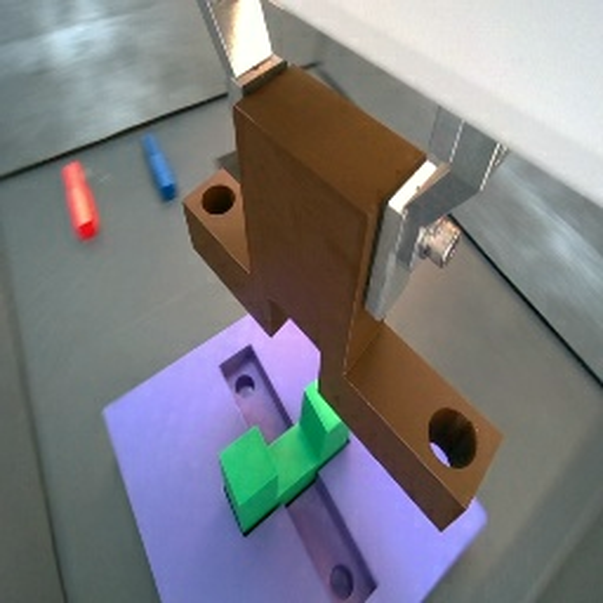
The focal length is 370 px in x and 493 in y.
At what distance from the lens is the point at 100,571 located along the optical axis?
0.998 feet

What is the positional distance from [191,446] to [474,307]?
35.3 centimetres

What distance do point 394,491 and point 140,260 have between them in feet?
1.147

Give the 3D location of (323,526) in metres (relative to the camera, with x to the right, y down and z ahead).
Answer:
(0.024, 0.136, 0.300)

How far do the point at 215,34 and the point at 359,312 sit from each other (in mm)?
97

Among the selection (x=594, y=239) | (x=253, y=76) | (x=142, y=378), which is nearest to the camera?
(x=253, y=76)

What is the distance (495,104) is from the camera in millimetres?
64

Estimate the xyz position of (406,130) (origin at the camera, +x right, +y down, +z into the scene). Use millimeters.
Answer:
(174, -202, 571)

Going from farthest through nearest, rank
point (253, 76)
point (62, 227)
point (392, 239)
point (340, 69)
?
point (340, 69) > point (62, 227) > point (253, 76) > point (392, 239)

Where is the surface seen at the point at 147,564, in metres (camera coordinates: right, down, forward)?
(-0.124, 0.165, 0.309)

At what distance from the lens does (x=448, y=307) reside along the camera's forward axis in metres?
0.452

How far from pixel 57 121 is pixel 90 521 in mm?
423

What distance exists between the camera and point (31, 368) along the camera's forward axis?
14.98 inches

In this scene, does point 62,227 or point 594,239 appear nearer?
point 594,239

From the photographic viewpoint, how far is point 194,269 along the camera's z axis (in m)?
0.453

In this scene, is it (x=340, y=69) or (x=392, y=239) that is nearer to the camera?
(x=392, y=239)

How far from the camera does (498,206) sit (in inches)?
19.14

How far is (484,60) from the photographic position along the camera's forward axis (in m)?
0.063

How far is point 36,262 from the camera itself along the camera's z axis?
1.453 ft

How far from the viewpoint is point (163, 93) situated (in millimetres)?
575

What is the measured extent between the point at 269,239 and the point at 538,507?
0.349 m

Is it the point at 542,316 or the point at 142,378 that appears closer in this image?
the point at 142,378
